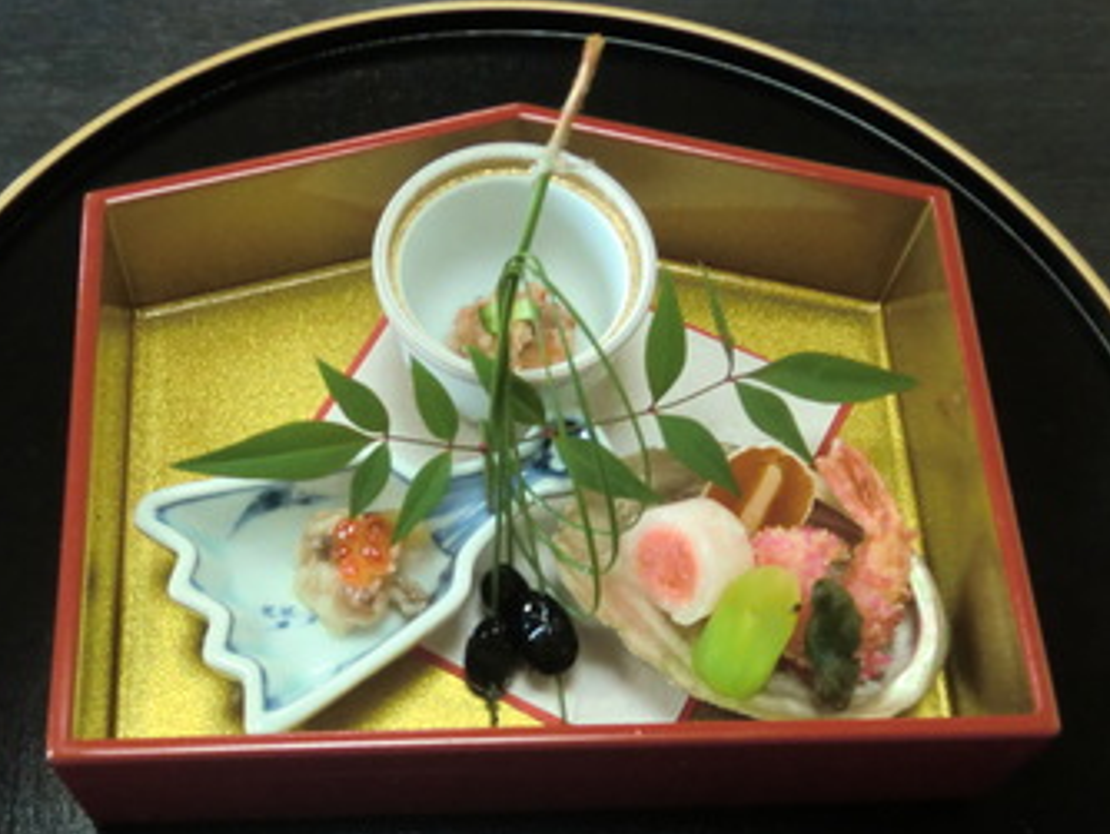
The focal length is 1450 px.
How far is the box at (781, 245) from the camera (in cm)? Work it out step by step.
Endpoints: (62, 485), (1012, 485)
Physical size ≈ 23.5 cm
Size in pixels = 1012 − 62 = 950 px
Distance from the camera = focal length × physical size ÷ size in pixels = 1450 × 23.5 ÷ 950 = 35.9 cm
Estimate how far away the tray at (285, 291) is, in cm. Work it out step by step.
Endpoints: (63, 464), (1006, 464)
Physical size ≈ 23.3 cm
Size in pixels = 1006 − 63 = 943 px
Distance from the camera = focal length × physical size ÷ size in pixels = 1450 × 23.3 ÷ 943 = 35.8 cm
